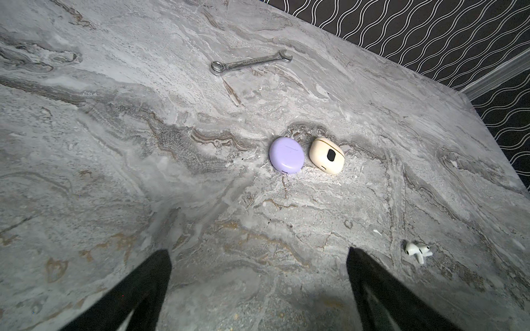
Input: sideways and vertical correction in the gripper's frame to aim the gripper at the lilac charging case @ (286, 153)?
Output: 1.4 inches to the right; 0.8 inches down.
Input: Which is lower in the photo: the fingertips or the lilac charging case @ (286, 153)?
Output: The fingertips.
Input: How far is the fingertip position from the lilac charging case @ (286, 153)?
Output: 6.4 inches.
